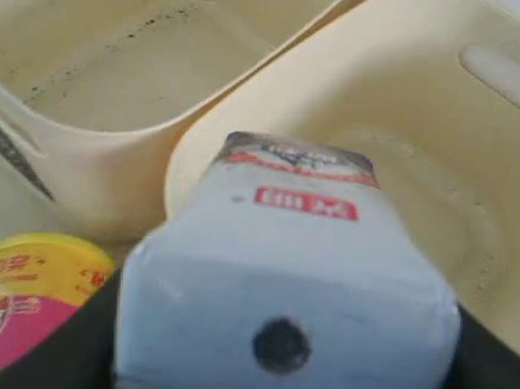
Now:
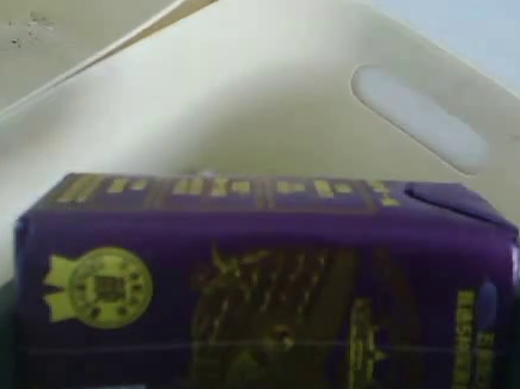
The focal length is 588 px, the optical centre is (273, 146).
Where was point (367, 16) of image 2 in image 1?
[480, 6]
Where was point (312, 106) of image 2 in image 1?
[427, 72]
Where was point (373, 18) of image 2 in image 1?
[485, 8]
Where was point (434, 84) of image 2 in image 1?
out of view
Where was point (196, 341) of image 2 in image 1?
on the gripper
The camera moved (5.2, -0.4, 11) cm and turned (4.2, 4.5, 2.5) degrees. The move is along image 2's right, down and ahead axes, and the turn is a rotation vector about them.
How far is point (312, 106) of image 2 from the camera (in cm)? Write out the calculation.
Match in image 1: (427, 72)
Lens distortion: small
Corrected for the turn = (427, 72) rotated by (-4.2, -4.5, -2.5) degrees = (375, 111)
Disparity in x = 375 − 312 = 63 px
Pixels from centre = 375 − 273 = 102 px
Depth = (focal length × move right − pixels from centre × move ahead) / disparity = (588 × 5.2 − 102 × 11) / 63 = (3057.6 − 1122) / 63 = 1935.6 / 63 = 30.7 cm
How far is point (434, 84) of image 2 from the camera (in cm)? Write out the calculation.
Match in image 1: out of view, so can't triangulate
Estimated depth ≈ 28.0 cm
